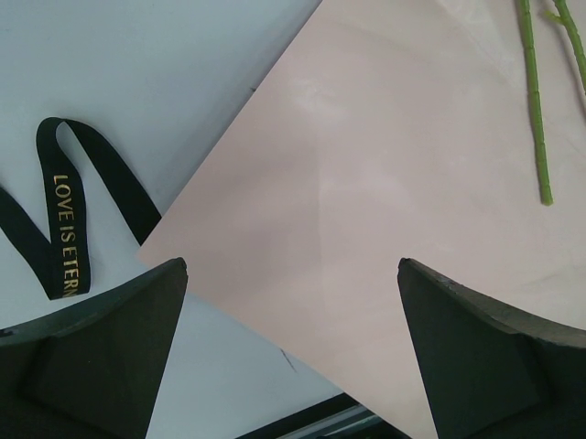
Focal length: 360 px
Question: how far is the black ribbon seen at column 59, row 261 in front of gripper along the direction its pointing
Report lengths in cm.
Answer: Approximately 6.3 cm.

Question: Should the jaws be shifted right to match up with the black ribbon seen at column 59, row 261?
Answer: No.

